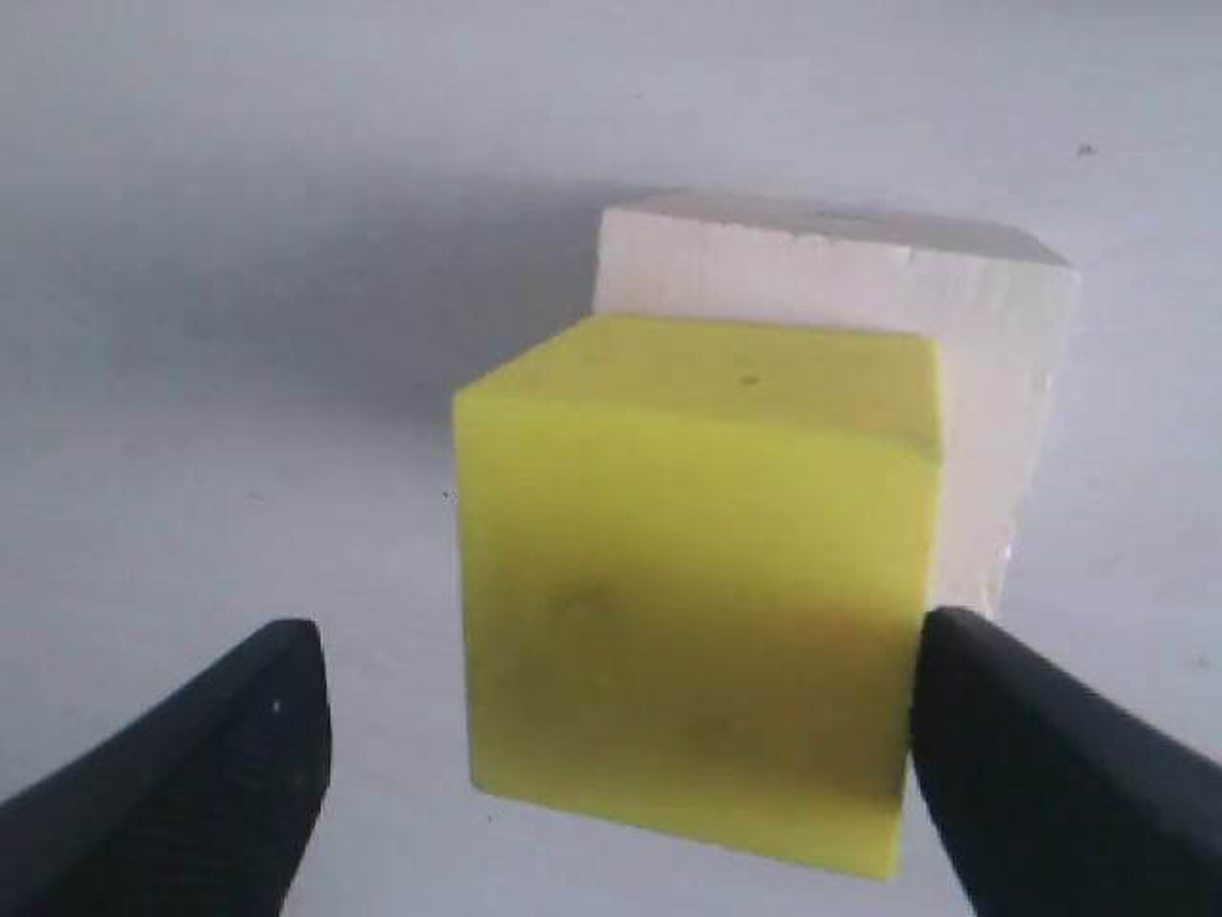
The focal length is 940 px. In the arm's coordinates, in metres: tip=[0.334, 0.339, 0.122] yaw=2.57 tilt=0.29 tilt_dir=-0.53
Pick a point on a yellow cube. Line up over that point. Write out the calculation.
Yellow cube: pixel (699, 593)
Going straight down, the gripper lands at: (632, 655)
Error right in the picture ≈ 0.008 m
Error up in the picture ≈ 0.011 m
Picture right, in the arm's axes = (cos(yaw), sin(yaw)) = (cos(2.57), sin(2.57)) = (-0.841, 0.541)
Picture up, in the arm's axes = (-sin(yaw), cos(yaw)) = (-0.541, -0.841)
Move = error right * picture right + error up * picture up = 0.008 * (-0.841, 0.541) + 0.011 * (-0.541, -0.841) = (-0.013, -0.005) m
Target = tip + move = (0.334, 0.339) + (-0.013, -0.005) = (0.321, 0.334) m
Distance to move = sqrt((-0.013)^2 + (-0.005)^2) = 0.014 m
Lined up before moving (within 0.02 m)? 0.014 < 0.02, so yes
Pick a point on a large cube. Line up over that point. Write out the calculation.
Large cube: pixel (955, 362)
Going straight down, the gripper lands at: (632, 655)
Error right in the picture ≈ 0.040 m
Error up in the picture ≈ 0.028 m
Picture right, in the arm's axes = (cos(yaw), sin(yaw)) = (cos(2.57), sin(2.57)) = (-0.841, 0.541)
Picture up, in the arm's axes = (-sin(yaw), cos(yaw)) = (-0.541, -0.841)
Move = error right * picture right + error up * picture up = 0.040 * (-0.841, 0.541) + 0.028 * (-0.541, -0.841) = (-0.049, -0.002) m
Target = tip + move = (0.334, 0.339) + (-0.049, -0.002) = (0.285, 0.337) m
Distance to move = sqrt((-0.049)^2 + (-0.002)^2) = 0.049 m
Lined up before moving (within 0.02 m)? 0.049 >= 0.02, so no
